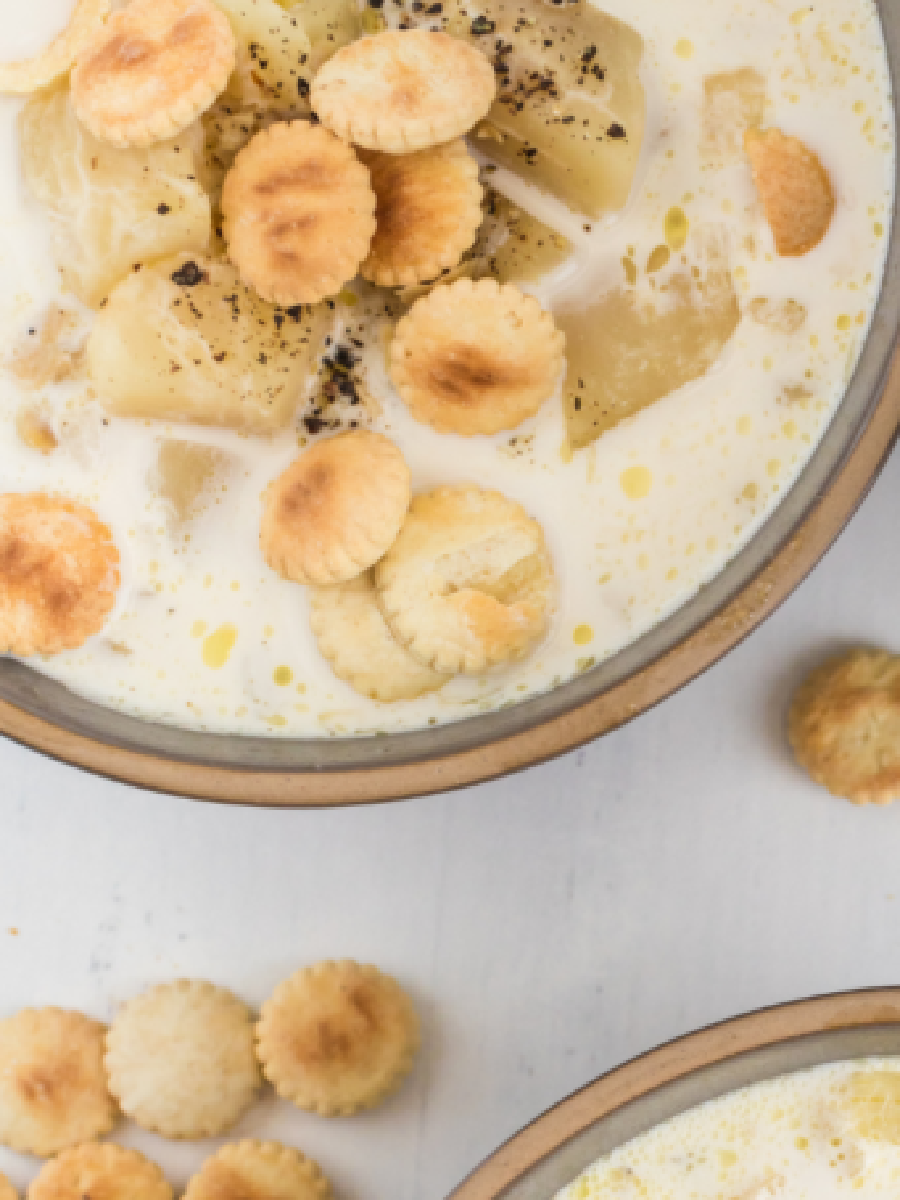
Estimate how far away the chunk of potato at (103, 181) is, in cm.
65.6
